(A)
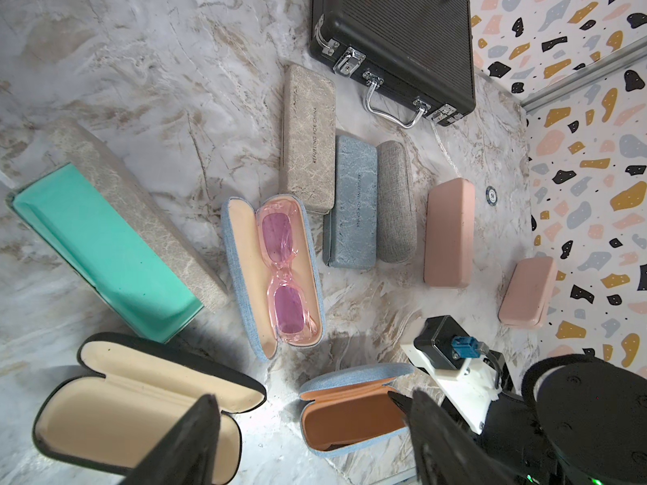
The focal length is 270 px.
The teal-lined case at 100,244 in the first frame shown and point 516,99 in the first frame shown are 37.3 inches apart.
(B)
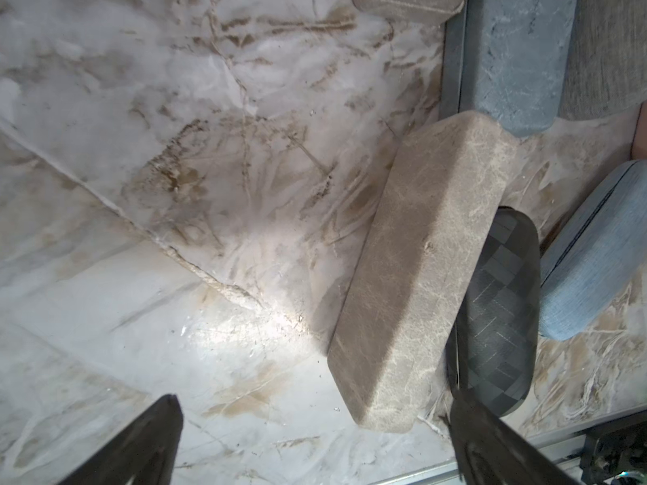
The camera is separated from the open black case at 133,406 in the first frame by 9.2 inches.
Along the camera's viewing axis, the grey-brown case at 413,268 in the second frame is 5.4 inches out.
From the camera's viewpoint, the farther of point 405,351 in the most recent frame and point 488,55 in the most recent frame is point 488,55 in the most recent frame.
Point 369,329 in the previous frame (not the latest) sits 15.3 inches from the camera.
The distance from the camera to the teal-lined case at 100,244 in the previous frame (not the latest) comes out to 9.3 inches.
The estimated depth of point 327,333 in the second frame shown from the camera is 7.7 inches.
